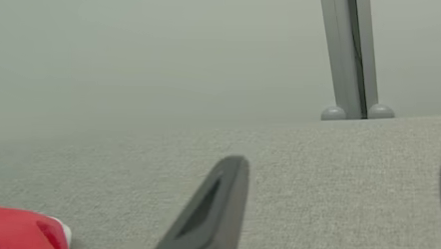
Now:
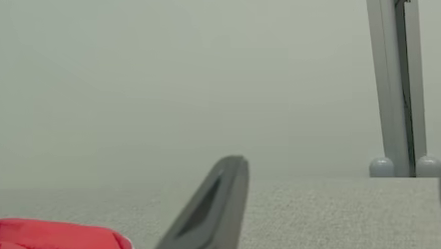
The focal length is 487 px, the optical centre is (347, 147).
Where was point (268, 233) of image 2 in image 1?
[204, 174]
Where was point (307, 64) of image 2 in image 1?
[253, 10]
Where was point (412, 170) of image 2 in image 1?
[363, 115]
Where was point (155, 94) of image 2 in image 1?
[93, 45]
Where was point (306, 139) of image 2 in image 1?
[256, 89]
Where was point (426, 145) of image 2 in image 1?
[377, 89]
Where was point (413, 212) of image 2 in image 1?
[353, 149]
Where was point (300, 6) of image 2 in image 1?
out of view
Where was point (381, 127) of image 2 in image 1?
[332, 75]
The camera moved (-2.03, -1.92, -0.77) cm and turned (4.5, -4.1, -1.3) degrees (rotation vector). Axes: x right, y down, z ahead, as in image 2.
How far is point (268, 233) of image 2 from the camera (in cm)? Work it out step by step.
Same point in image 1: (204, 174)
Lens distortion: small
Corrected for the turn = (204, 174) rotated by (-4.5, 4.1, 1.3) degrees = (239, 209)
Parallax in x = 239 - 268 = -29 px
Pixels from centre = 239 - 347 = -108 px
Depth = (focal length * move right - pixels from centre * move ahead) / parallax = (487 * (-2.03) - (-108) * (-0.77)) / (-29) = (-988.61 - 83.16) / (-29) = -1071.77 / (-29) = 37.0 cm
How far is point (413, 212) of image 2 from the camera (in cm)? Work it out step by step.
Same point in image 1: (353, 149)
Lens distortion: small
Corrected for the turn = (353, 149) rotated by (-4.5, 4.1, 1.3) degrees = (388, 188)
Parallax in x = 388 - 413 = -25 px
Pixels from centre = 388 - 347 = 41 px
Depth = (focal length * move right - pixels from centre * move ahead) / parallax = (487 * (-2.03) - 41 * (-0.77)) / (-25) = (-988.61 - (-31.57)) / (-25) = -957.04 / (-25) = 38.3 cm
